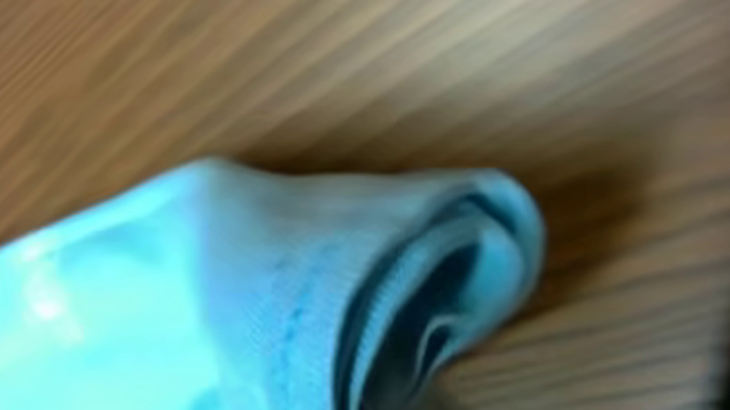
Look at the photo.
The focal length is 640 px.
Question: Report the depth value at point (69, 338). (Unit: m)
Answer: About 0.266 metres.

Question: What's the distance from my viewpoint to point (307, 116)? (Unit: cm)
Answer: The depth is 21.2 centimetres.

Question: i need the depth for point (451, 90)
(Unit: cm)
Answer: About 19.1 centimetres.

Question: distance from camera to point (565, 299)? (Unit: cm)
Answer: Its depth is about 19.4 centimetres.

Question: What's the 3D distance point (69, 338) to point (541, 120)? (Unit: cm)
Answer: That's roughly 21.2 centimetres.

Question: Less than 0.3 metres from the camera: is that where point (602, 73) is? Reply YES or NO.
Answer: YES

